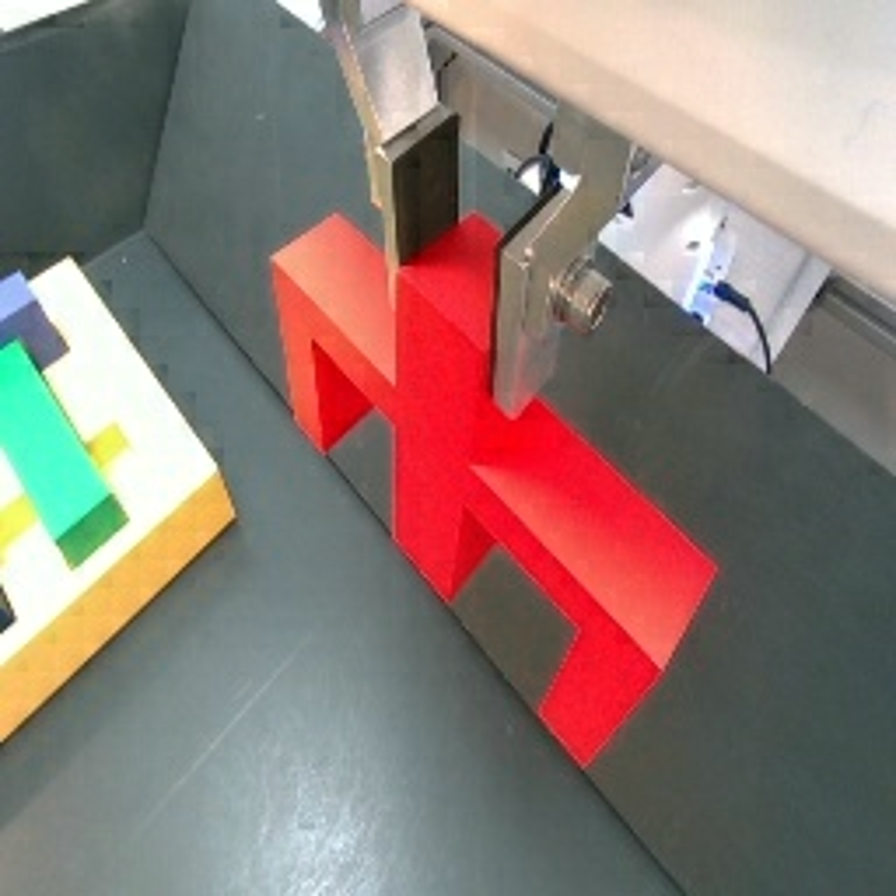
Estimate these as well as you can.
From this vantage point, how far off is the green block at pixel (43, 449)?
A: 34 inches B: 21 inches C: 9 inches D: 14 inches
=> D
